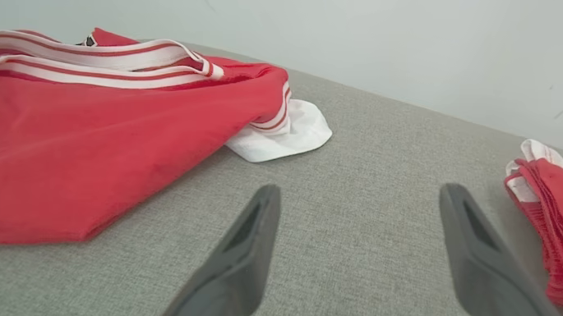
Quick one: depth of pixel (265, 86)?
32.5 centimeters.
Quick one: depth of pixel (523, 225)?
26.9 centimeters.
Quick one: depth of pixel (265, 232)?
9.2 centimeters.
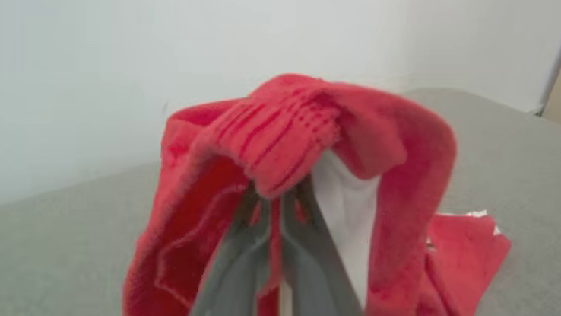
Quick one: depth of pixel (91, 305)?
22.5 centimeters.
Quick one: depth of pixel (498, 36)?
87.0 centimeters.
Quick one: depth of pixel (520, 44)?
93.3 centimeters.
